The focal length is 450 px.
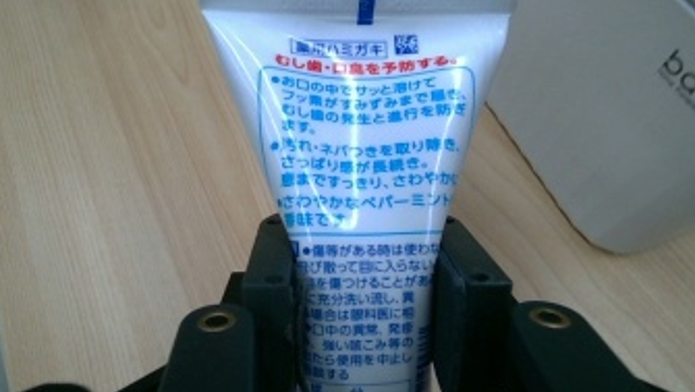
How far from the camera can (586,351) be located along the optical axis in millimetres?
62

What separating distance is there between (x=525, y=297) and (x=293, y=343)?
0.164 m

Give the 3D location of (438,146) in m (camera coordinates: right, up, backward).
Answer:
(0.016, 0.009, -0.080)

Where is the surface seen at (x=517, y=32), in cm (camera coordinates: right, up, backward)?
(7.5, 7.2, -20.6)

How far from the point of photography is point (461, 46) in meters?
0.080

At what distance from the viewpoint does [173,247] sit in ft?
0.696

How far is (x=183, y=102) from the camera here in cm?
25.2

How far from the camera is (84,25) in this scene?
0.276 metres

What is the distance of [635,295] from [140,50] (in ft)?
0.969

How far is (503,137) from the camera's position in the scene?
247 millimetres

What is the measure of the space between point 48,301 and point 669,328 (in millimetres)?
281

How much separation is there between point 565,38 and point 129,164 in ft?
0.689

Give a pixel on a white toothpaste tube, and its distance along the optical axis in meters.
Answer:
[359,142], 0.079 meters

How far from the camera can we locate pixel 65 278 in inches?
7.98

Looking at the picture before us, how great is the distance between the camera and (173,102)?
0.252m

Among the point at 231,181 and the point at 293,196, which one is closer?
the point at 293,196

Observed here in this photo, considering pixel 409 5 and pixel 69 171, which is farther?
pixel 69 171

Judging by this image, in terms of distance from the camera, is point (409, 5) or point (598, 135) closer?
point (409, 5)
